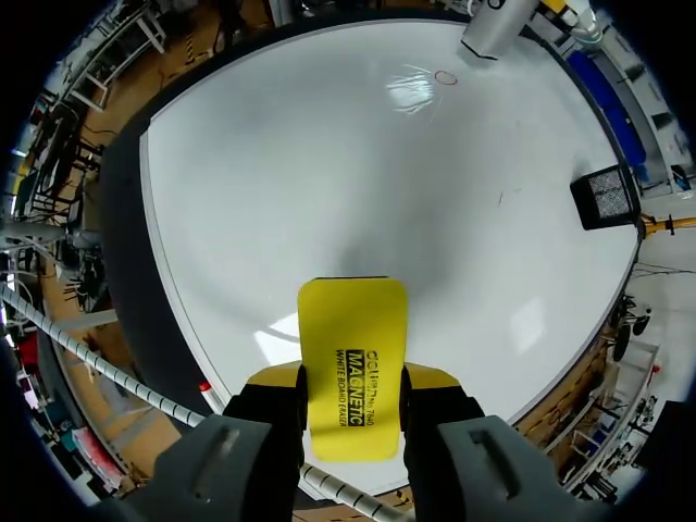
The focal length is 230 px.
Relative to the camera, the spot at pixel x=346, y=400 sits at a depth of 9.2 centimetres.
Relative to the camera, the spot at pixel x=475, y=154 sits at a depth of 18.9 centimetres.
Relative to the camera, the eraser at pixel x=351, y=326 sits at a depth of 9.6 centimetres.
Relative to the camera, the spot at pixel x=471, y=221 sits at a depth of 18.8 centimetres.
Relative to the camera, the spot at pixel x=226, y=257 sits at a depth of 17.9 centimetres.
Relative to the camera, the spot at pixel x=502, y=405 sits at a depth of 19.0 centimetres.
